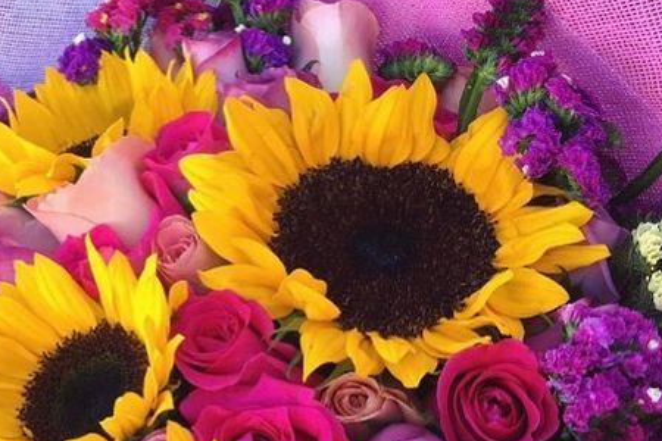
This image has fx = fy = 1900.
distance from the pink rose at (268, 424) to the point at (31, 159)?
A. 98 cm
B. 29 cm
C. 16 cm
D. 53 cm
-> C
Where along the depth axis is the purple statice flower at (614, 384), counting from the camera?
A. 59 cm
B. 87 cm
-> A
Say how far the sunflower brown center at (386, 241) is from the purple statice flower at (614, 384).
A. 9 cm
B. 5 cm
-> A
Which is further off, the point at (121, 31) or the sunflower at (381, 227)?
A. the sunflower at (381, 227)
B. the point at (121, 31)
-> B
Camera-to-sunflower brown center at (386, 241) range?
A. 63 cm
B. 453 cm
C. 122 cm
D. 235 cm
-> A
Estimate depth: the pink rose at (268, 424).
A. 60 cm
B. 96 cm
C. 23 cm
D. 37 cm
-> A
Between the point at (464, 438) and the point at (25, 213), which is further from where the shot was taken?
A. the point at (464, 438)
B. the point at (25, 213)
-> B
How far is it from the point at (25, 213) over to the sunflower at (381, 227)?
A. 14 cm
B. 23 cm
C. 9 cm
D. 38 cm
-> A
